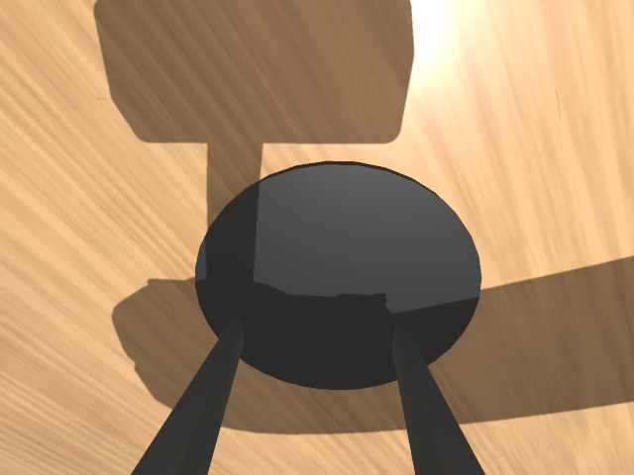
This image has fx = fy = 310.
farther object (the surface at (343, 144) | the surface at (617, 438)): The surface at (617, 438)
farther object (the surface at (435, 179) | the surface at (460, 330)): The surface at (460, 330)
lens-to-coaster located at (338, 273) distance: 11.0 cm
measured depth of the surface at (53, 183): 10.2 cm
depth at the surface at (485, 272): 11.1 cm
